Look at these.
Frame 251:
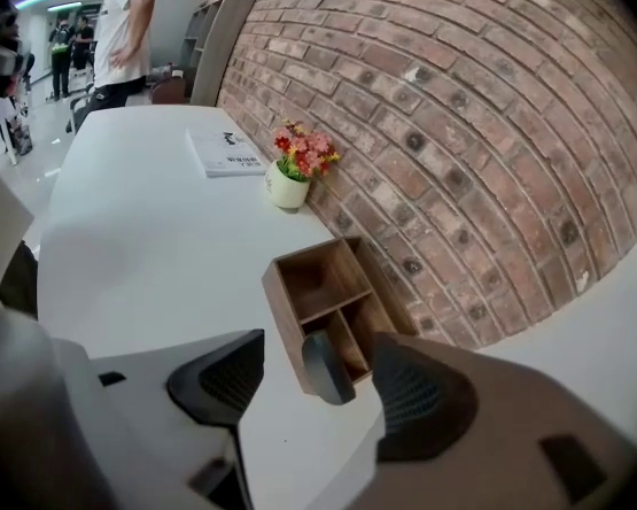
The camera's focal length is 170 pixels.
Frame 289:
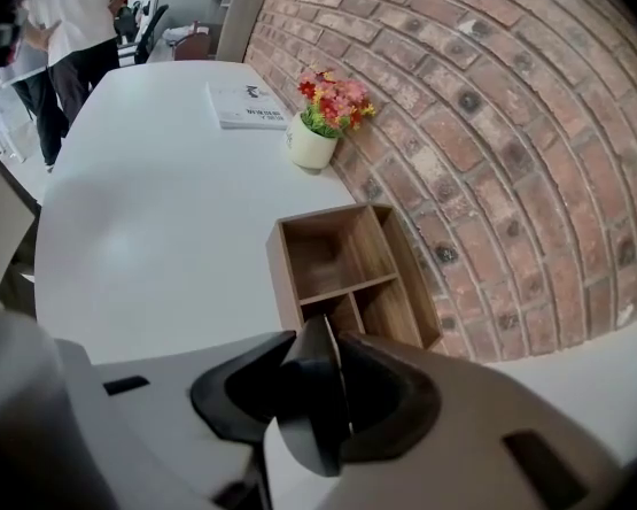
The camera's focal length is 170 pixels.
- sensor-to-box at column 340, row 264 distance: 26.7 centimeters
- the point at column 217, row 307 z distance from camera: 19.4 centimeters
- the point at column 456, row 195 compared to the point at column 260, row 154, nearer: the point at column 456, row 195
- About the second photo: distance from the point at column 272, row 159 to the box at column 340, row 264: 25.9 centimeters
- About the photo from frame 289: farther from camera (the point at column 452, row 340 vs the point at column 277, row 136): the point at column 277, row 136
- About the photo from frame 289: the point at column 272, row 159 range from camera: 32.6 centimeters
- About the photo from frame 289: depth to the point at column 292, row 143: 32.5 centimeters
